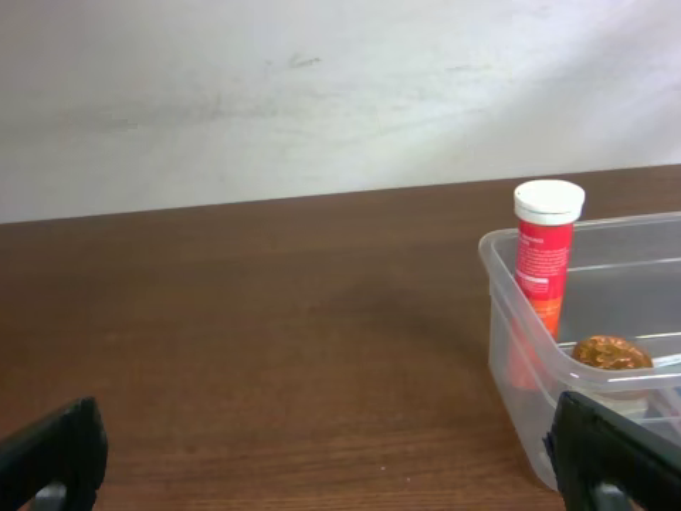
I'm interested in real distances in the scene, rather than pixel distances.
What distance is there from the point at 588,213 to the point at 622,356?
0.311 m

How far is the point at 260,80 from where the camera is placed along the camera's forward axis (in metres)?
0.554

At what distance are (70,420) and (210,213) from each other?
1.790 feet

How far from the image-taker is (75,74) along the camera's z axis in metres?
0.547

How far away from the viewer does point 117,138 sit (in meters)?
0.586

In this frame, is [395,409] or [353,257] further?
[353,257]

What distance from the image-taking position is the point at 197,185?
620 millimetres

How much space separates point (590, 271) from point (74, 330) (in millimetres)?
427

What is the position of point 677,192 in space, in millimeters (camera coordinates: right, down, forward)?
(397, -74, 545)

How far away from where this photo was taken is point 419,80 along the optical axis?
1.827 feet

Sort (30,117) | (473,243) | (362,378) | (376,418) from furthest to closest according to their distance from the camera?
(30,117) > (473,243) > (362,378) > (376,418)

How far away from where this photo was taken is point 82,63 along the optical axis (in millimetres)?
541

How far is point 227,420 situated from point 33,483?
0.247 meters

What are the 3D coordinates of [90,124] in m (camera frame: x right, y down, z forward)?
(-0.319, -0.167, 0.576)

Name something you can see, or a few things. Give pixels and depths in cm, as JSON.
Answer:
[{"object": "tube", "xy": [544, 256], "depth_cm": 25.2}]

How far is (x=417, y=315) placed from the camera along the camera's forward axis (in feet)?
1.273

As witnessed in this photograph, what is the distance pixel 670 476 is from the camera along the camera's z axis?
0.210 ft

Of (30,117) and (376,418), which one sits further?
(30,117)
